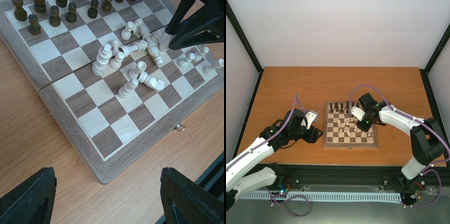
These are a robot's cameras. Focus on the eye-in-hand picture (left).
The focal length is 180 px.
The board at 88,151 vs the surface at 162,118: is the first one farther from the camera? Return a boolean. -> false
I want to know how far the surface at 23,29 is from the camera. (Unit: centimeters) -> ~24.5cm
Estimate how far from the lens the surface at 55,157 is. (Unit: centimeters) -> ~23.4cm
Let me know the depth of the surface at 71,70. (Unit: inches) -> ~9.7in
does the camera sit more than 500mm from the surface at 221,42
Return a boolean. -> false
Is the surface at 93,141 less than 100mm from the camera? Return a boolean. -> false
